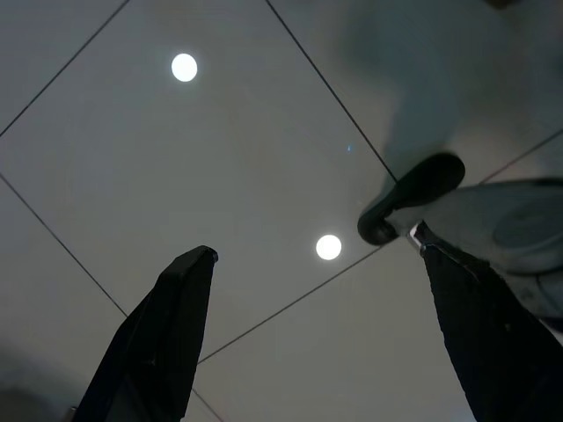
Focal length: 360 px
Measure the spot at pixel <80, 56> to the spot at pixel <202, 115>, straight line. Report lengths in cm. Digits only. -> 23.3
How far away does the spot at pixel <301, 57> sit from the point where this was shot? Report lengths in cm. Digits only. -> 55.9
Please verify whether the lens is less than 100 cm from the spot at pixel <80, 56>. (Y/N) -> Y.
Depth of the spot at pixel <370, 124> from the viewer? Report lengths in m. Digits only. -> 0.570
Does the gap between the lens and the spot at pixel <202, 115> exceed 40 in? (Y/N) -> N.
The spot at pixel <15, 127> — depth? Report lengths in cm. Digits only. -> 64.6
